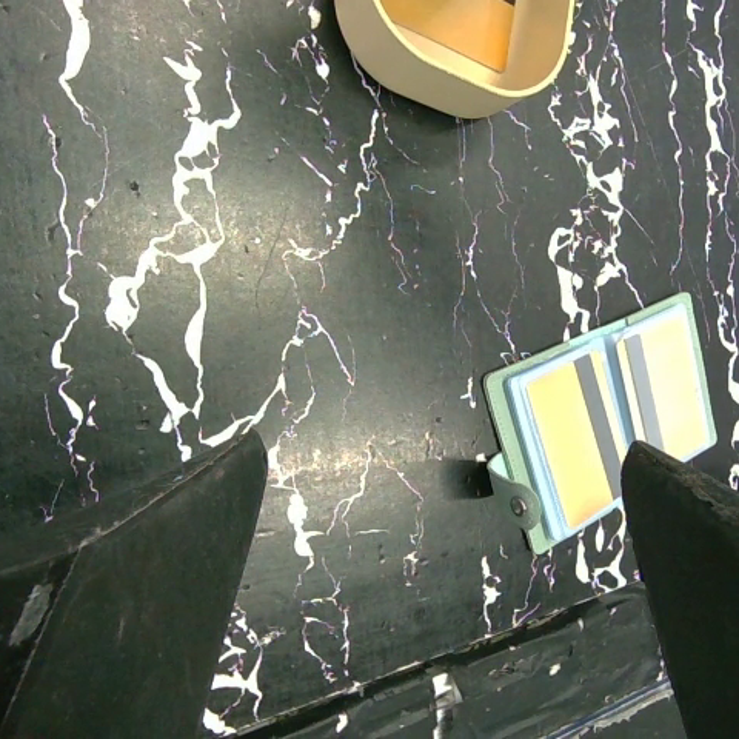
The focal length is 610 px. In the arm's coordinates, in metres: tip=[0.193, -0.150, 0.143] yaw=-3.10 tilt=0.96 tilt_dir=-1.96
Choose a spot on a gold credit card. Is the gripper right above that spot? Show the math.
Gold credit card: at (474, 30)
Where the gripper would land: (291, 407)
Error right in the picture ≈ 0.089 m
Error up in the picture ≈ 0.181 m
Picture right, in the arm's axes = (cos(yaw), sin(yaw)) = (cos(-3.10), sin(-3.10)) = (-0.999, -0.042)
Picture up, in the arm's axes = (-sin(yaw), cos(yaw)) = (0.042, -0.999)
Move = error right * picture right + error up * picture up = 0.089 * (-0.999, -0.042) + 0.181 * (0.042, -0.999) = (-0.081, -0.185) m
Goal = tip + move = (0.193, -0.150) + (-0.081, -0.185) = (0.112, -0.335) m
Distance to move = sqrt((-0.081)^2 + (-0.185)^2) = 0.202 m
Lined up (within 0.02 m)? 0.202 >= 0.02, so no
